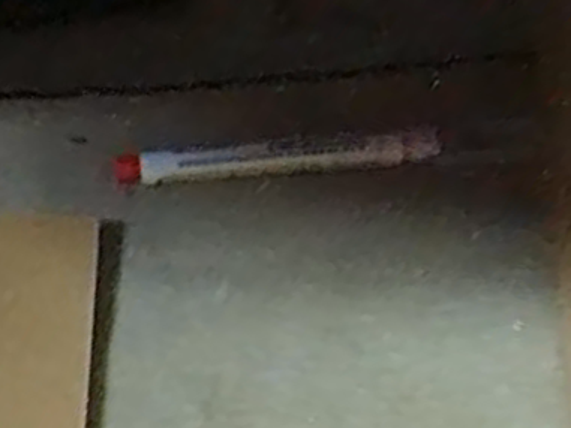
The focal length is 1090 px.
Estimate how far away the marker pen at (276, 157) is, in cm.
35.8
